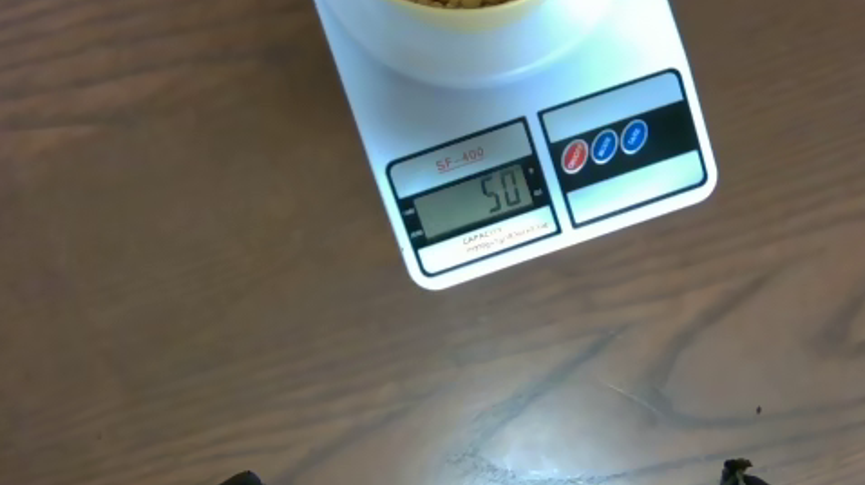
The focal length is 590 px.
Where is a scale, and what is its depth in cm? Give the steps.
Pixel: (639, 67)
Opposite edges: (362, 138), (677, 31)
Size in pixels = sqrt((677 - 362)^2 + (138 - 31)^2) = 333 px
True size ≈ 15.1 cm
Distance = focal length * true size / size in pixels = 590 * 15.1 / 333 = 26.8 cm
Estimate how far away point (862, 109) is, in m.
0.289
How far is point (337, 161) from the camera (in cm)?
28.7
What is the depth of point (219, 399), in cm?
29.0
